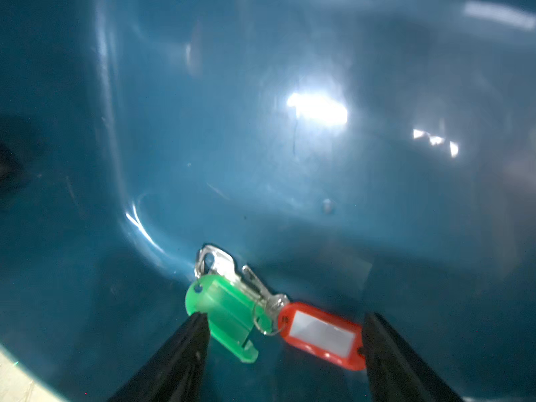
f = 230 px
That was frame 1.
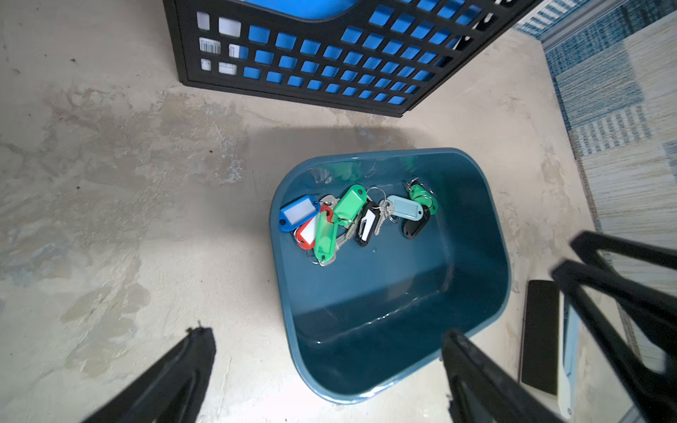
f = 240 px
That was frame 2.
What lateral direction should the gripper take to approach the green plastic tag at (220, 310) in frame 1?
left
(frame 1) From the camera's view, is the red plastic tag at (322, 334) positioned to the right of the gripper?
yep
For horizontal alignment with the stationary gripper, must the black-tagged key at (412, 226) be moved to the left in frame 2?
yep
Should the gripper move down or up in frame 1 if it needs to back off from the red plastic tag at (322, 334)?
up
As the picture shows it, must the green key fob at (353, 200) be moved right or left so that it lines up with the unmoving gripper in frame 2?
left
